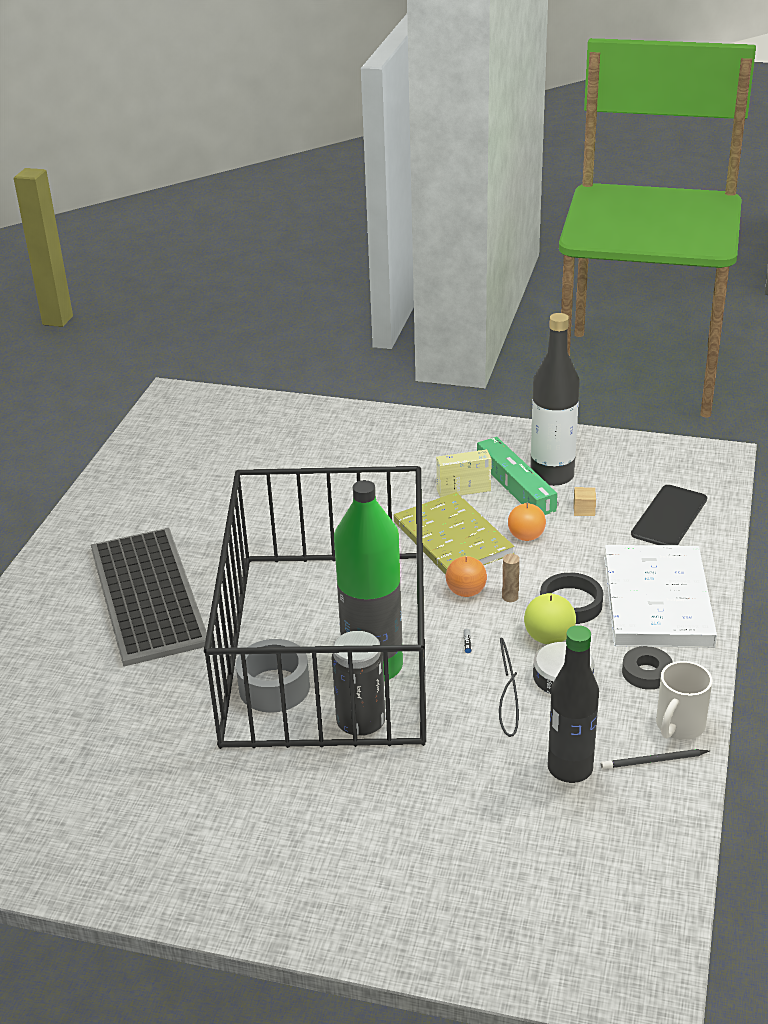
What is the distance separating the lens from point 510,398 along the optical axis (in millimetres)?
3769

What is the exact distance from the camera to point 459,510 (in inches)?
90.02

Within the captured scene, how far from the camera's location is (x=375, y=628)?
1.92 metres

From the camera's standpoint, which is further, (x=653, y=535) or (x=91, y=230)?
(x=91, y=230)

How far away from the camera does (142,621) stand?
2080 mm

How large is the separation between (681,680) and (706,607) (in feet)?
0.64

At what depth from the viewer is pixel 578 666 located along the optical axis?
1712mm

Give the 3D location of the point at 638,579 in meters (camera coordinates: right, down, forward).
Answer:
(0.387, 0.103, 2.110)

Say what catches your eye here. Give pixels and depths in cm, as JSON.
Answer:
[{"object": "phone", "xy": [669, 516], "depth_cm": 226.6}, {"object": "book", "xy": [454, 532], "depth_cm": 223.8}]

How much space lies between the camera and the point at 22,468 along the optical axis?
356.7 centimetres

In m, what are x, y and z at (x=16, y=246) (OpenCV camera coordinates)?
(-1.238, -0.894, 4.674)

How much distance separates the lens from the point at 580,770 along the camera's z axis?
5.904 feet

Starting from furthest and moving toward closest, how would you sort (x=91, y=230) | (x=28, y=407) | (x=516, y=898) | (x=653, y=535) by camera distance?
1. (x=91, y=230)
2. (x=28, y=407)
3. (x=653, y=535)
4. (x=516, y=898)

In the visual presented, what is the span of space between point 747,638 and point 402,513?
1.02 meters

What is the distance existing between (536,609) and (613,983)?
588mm

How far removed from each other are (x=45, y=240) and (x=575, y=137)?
224.2 centimetres

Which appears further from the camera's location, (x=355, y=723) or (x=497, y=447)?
(x=497, y=447)

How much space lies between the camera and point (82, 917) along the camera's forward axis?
65.41 inches
